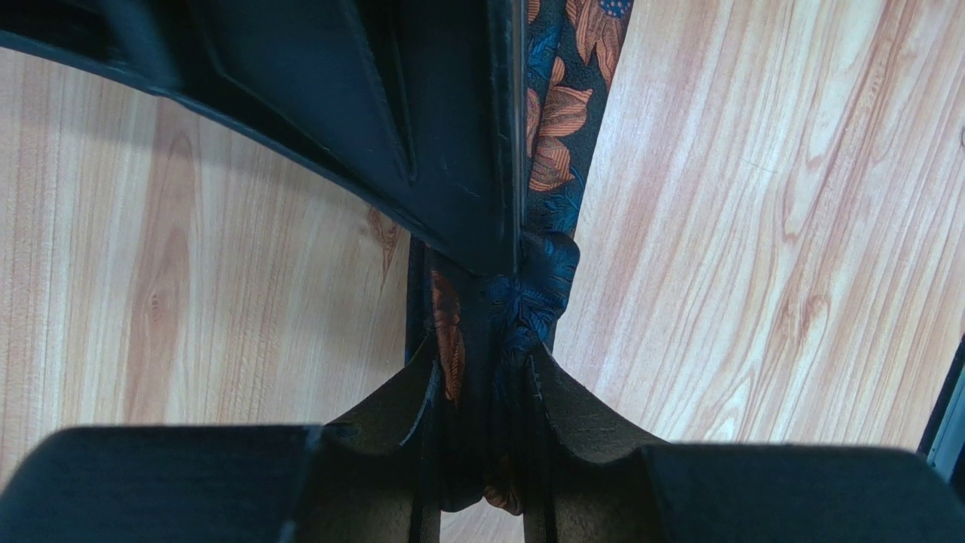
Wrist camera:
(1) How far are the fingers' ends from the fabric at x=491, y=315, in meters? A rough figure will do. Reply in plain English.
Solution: Measured at the fingertips, my distance to the fabric at x=491, y=315 is 0.03 meters.
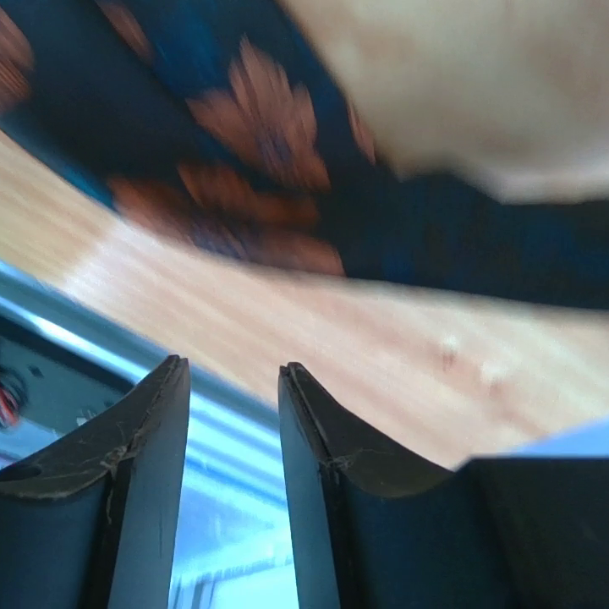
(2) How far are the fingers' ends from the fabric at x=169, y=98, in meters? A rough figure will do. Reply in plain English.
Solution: Measured at the fingertips, my distance to the fabric at x=169, y=98 is 0.08 meters.
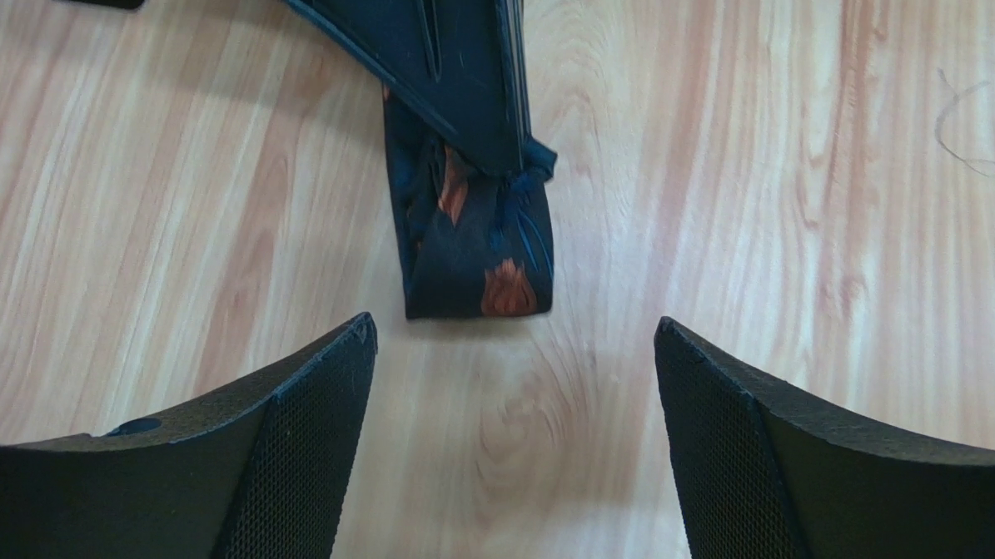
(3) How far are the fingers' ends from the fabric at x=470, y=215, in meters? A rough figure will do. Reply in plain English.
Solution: Measured at the fingertips, my distance to the fabric at x=470, y=215 is 0.04 meters.
